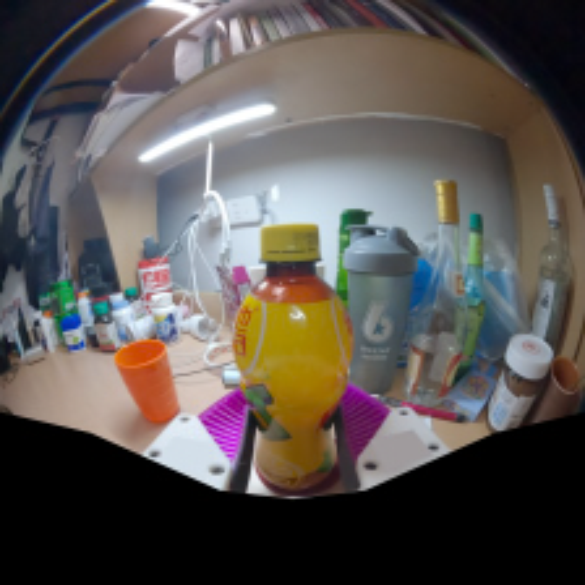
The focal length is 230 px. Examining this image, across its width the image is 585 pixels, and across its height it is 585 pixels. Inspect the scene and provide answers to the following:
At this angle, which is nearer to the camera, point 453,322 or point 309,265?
point 309,265

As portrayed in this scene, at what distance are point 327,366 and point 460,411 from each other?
0.258 meters

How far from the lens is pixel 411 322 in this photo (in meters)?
0.265

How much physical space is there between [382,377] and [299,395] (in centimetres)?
23.6

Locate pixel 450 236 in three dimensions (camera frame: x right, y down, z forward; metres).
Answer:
(0.173, -0.061, 0.203)

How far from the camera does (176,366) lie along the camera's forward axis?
0.361 meters

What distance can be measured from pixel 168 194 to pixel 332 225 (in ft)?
1.940

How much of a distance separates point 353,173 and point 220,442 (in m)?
0.552

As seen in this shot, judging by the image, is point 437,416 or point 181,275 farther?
point 181,275

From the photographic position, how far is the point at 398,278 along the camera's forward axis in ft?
0.759

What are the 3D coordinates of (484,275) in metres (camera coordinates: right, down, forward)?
(0.269, -0.022, 0.235)

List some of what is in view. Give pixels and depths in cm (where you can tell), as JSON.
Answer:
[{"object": "long ceiling light", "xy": [205, 131], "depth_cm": 32.2}, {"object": "pale table", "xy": [66, 398]}, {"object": "orange drink bottle", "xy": [291, 361], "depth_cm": 7.7}, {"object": "grey insulated tumbler", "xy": [382, 325], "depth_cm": 25.1}, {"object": "orange cup", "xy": [150, 379], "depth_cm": 20.4}, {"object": "yellow cap", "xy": [291, 244], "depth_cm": 8.3}]

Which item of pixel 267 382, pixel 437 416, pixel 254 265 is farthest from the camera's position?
pixel 254 265

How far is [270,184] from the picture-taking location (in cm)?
55.8

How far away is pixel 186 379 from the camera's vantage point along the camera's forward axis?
1.071 feet

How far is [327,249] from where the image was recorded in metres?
0.544

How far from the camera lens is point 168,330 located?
43.5cm

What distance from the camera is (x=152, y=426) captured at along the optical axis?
0.209 m
